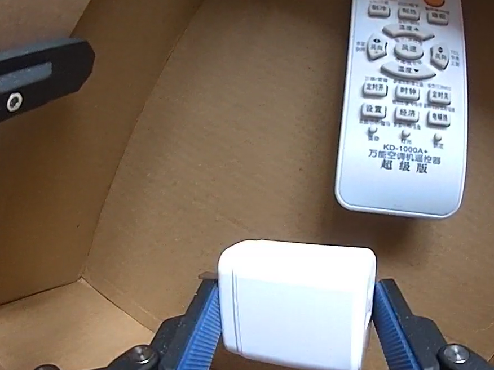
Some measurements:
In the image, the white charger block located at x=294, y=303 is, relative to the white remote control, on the left.
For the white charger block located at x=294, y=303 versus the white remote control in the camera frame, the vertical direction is down.
